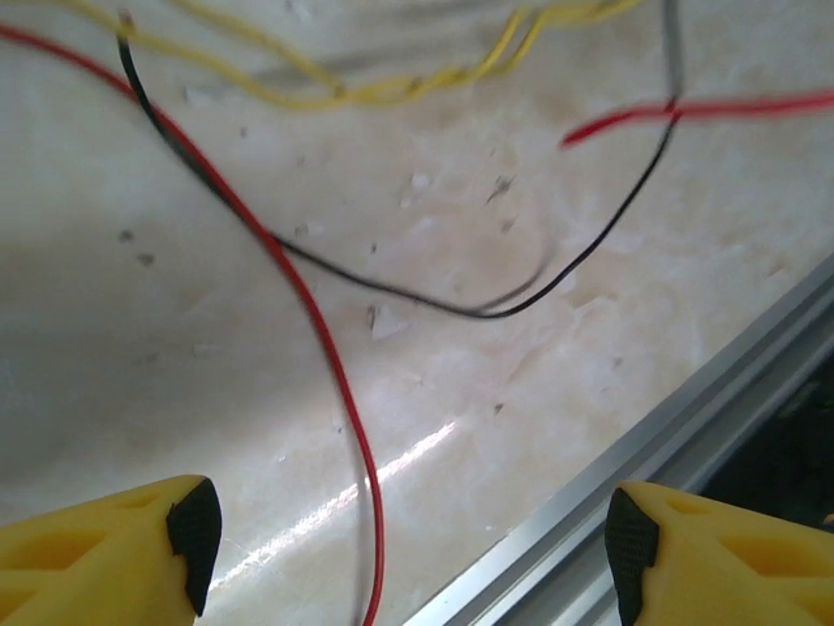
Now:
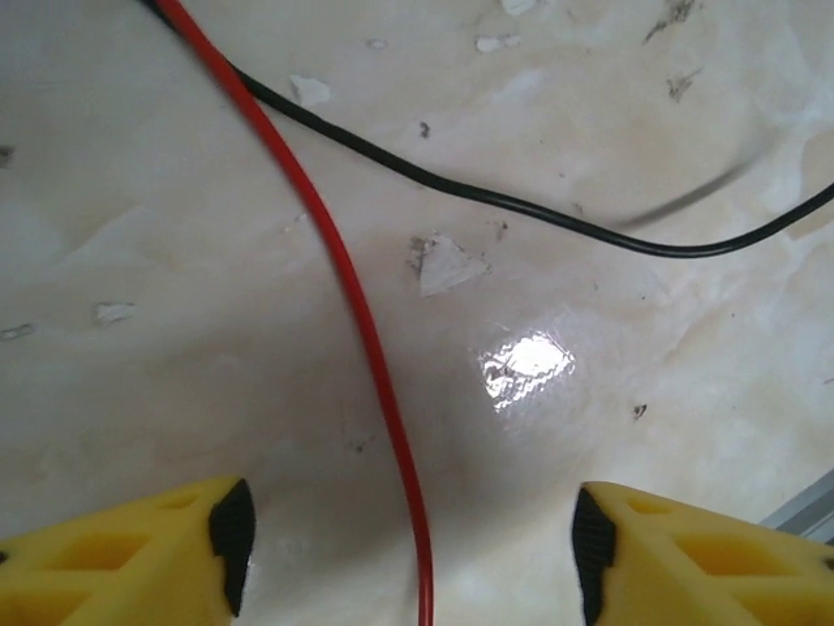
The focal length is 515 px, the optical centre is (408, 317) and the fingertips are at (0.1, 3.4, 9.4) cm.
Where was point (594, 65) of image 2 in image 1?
[462, 214]
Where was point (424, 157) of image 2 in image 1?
[373, 262]
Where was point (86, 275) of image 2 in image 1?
[189, 326]
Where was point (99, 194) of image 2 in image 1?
[198, 282]
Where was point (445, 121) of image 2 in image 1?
[384, 244]
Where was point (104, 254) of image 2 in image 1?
[200, 315]
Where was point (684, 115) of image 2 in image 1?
[511, 240]
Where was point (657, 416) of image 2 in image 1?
[508, 411]
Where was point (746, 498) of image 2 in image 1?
[564, 461]
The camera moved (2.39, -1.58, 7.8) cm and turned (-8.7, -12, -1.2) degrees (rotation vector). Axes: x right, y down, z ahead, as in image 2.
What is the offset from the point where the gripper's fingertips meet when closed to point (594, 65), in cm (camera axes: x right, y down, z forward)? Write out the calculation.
In image 1: (462, 214)
Lens distortion: small
Without the rotation = (462, 214) rotated by (8.7, 12, 1.2) degrees = (584, 125)
Disparity in y = 125 - 65 = 60 px
Pixels from centre = 125 - 317 = -192 px
Depth = (focal length × move down - pixels from centre × move ahead) / disparity = (515 × (-1.58) - (-192) × 7.8) / 60 = (-813.7 - (-1497.6)) / 60 = 683.9 / 60 = 11.4 cm
Right of the camera = (x - centre x) × depth / focal length = (594 - 408) × 11.4 / 515 = 4.1 cm
Down from the camera = (y - centre y) × depth / focal length = (65 - 317) × 11.4 / 515 = -5.6 cm
From the fingertips = (right, down, depth) - fingertips = (4.1, -5.6, 11.4) - (0.1, 3.4, 9.4) = (4.0, -9.0, 2.0) cm
Would closing now pinch that exact spot? no
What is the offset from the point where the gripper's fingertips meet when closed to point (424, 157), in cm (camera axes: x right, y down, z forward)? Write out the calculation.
In image 1: (373, 262)
Lens distortion: small
Without the rotation = (373, 262) rotated by (8.7, 12, 1.2) degrees = (484, 180)
Disparity in x = 484 - 424 = 60 px
Pixels from centre = 484 - 408 = 76 px
Depth = (focal length × move right - pixels from centre × move ahead) / disparity = (515 × 2.39 - 76 × 7.8) / 60 = (1230.85 - 592.8) / 60 = 638.05 / 60 = 10.6 cm
Right of the camera = (x - centre x) × depth / focal length = (424 - 408) × 10.6 / 515 = 0.3 cm
Down from the camera = (y - centre y) × depth / focal length = (157 - 317) × 10.6 / 515 = -3.3 cm
From the fingertips = (right, down, depth) - fingertips = (0.3, -3.3, 10.6) - (0.1, 3.4, 9.4) = (0.2, -6.7, 1.2) cm
Would closing now pinch that exact spot? no
